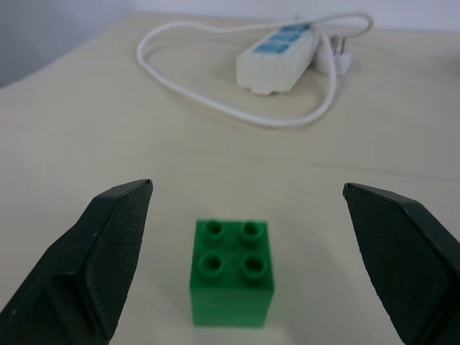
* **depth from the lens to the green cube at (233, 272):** 11 centimeters
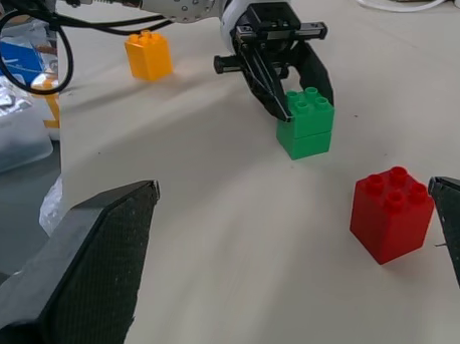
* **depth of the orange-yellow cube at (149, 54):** 41 centimeters
